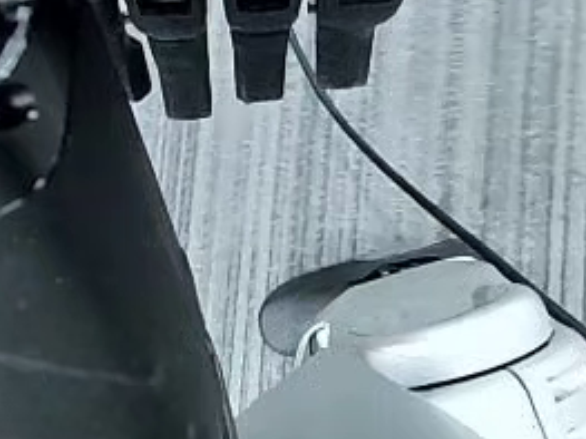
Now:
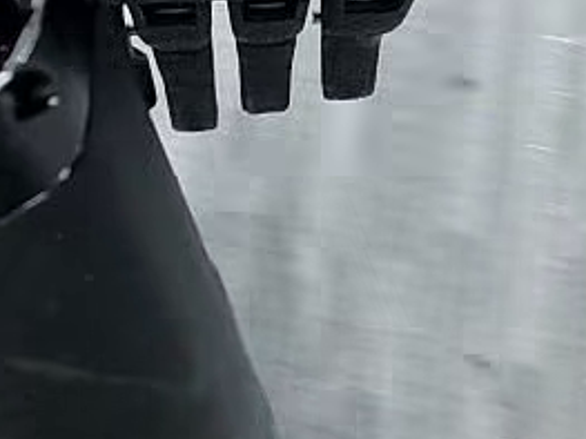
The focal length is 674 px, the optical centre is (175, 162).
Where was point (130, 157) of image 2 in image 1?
on the gripper
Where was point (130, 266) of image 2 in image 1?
on the gripper
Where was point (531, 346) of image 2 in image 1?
out of view
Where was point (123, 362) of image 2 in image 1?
on the gripper
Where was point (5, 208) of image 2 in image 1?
on the gripper
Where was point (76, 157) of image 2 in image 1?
on the gripper
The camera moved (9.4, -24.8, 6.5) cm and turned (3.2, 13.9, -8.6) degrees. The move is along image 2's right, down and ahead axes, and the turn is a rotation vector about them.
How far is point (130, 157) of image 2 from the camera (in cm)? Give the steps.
In image 1: it moves with the camera, so can't triangulate
Estimated depth: about 8.1 cm
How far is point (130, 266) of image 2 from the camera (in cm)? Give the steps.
In image 1: it moves with the camera, so can't triangulate
Estimated depth: about 8.3 cm
